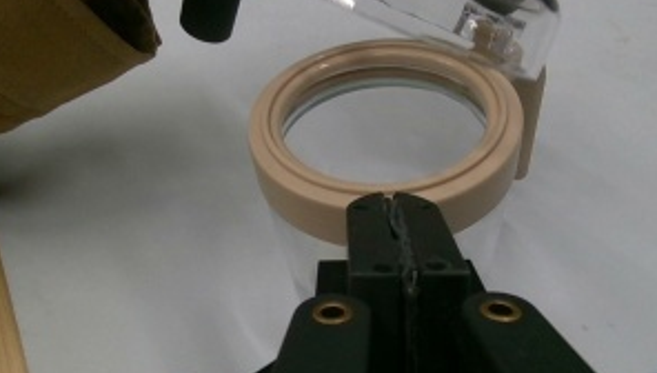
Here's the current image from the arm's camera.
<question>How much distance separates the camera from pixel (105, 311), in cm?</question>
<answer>Estimated at 21.1 cm.</answer>
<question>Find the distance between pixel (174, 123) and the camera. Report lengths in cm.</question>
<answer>30.3 cm from the camera.</answer>
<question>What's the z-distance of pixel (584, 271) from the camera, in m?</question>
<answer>The camera is 0.198 m from pixel (584, 271).</answer>
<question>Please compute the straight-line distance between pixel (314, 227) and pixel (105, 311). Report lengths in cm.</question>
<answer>Somewhere around 13.3 cm.</answer>
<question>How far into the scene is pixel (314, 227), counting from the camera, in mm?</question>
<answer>That's 127 mm.</answer>
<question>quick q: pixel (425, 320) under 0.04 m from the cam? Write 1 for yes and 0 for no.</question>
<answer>0</answer>
